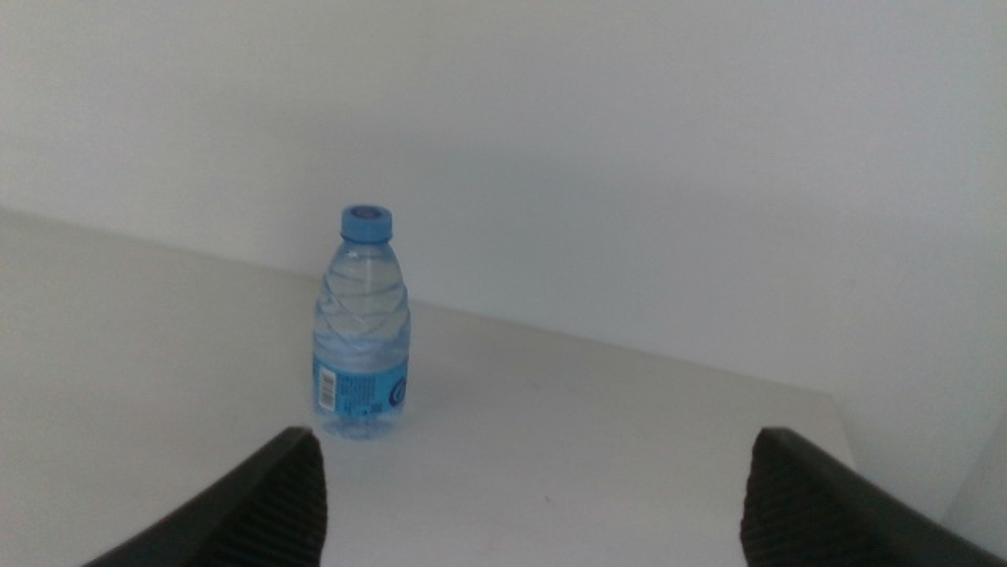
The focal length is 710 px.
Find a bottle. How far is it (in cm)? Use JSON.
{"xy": [364, 323], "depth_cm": 45.3}
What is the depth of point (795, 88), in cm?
54.4
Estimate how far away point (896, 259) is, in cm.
58.4
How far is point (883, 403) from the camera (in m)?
0.643
